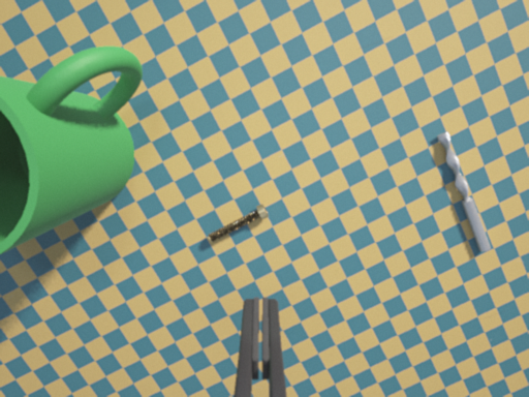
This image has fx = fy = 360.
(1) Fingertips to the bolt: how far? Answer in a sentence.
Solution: That's about 10.5 cm.
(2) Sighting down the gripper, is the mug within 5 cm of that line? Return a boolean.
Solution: false
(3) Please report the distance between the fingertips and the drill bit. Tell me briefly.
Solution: 16.9 cm away.
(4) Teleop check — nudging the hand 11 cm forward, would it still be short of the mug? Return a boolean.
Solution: false
